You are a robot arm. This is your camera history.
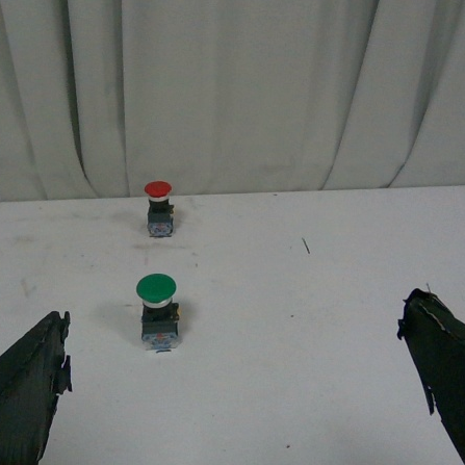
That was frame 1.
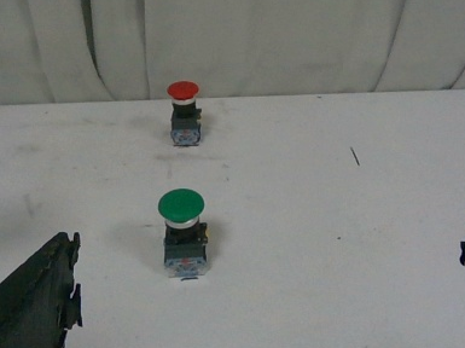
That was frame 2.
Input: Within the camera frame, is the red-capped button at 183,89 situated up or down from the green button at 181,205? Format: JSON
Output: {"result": "up"}
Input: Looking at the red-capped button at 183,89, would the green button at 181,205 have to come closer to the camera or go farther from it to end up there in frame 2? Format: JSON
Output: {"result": "farther"}
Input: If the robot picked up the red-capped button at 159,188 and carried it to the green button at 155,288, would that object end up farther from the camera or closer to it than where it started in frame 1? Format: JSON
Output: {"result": "closer"}
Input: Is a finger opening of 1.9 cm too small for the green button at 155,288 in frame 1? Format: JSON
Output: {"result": true}
